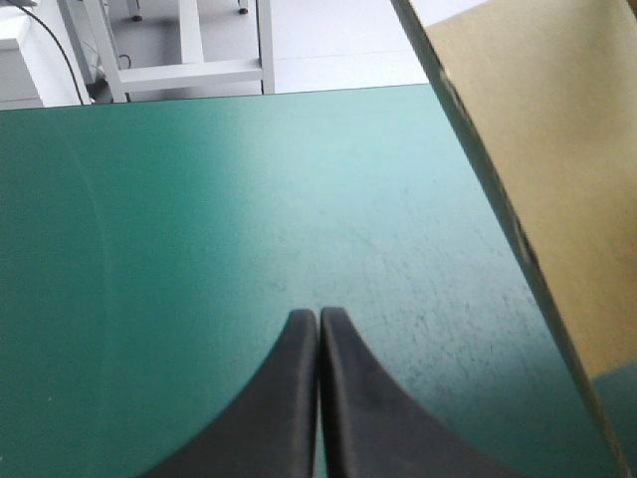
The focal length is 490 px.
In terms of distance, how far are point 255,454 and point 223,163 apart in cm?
45.7

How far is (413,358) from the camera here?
0.348m

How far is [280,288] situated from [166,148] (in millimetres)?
222

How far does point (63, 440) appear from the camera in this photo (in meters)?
0.301

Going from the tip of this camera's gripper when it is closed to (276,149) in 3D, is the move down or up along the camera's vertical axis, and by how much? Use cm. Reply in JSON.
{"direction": "up", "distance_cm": 10.0}

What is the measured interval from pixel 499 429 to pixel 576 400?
0.201ft

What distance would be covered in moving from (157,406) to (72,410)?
0.053 m

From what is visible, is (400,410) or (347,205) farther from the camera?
(347,205)

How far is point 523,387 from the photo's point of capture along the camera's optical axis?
0.339 metres

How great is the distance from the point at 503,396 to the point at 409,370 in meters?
0.063

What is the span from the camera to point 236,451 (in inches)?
2.49

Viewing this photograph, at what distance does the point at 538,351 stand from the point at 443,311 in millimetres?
70

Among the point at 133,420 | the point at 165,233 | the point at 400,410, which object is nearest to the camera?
the point at 400,410

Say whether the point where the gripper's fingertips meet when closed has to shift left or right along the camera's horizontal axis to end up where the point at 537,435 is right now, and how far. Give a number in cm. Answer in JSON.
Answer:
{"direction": "right", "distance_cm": 14.1}

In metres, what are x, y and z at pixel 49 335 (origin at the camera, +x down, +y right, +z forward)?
(0.086, -0.187, 0.352)

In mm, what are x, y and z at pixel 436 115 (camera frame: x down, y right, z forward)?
(-117, 144, 583)

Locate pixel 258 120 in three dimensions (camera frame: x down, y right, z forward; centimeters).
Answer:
(-10.7, -6.4, 56.3)

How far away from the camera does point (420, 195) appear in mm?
478

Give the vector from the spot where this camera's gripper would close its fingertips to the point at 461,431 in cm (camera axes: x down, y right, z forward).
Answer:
(10.7, 9.2, 19.5)

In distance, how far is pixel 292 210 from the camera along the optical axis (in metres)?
0.457

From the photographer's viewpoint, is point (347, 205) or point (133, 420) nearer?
point (133, 420)

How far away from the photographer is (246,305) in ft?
1.238

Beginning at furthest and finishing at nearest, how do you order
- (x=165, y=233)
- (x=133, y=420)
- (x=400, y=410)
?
(x=165, y=233), (x=133, y=420), (x=400, y=410)

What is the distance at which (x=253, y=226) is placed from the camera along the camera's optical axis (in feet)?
1.444

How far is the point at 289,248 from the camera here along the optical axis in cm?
42.2

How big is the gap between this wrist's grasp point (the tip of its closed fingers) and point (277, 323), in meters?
0.254
